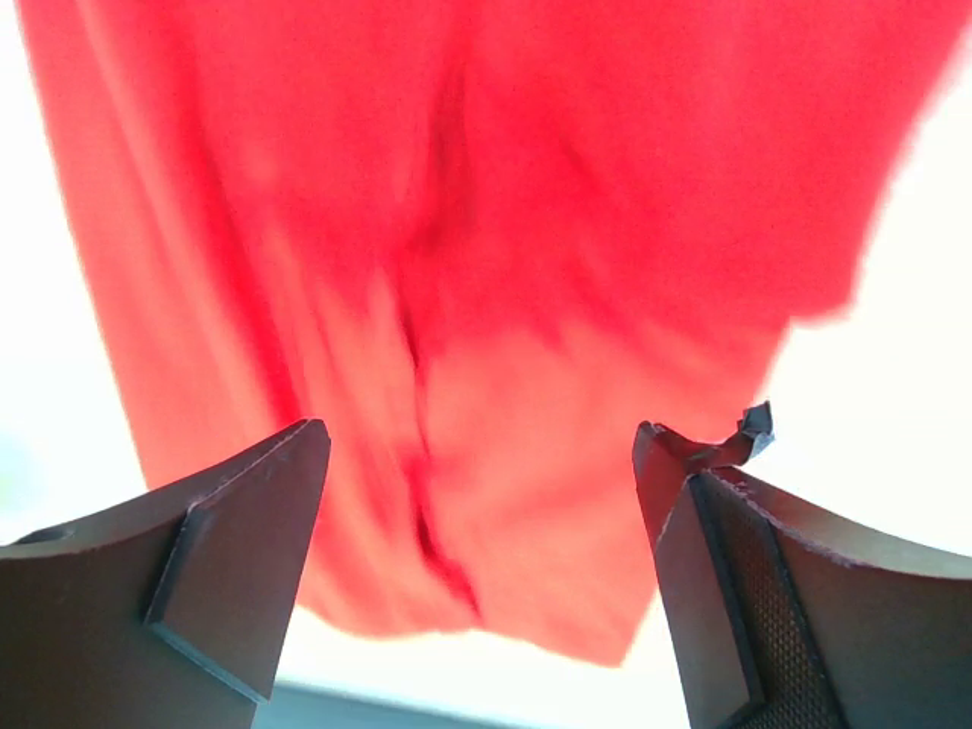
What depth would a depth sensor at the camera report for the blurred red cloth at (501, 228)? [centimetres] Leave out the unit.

16.0

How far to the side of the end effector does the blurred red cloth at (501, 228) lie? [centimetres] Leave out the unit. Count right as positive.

+0.6

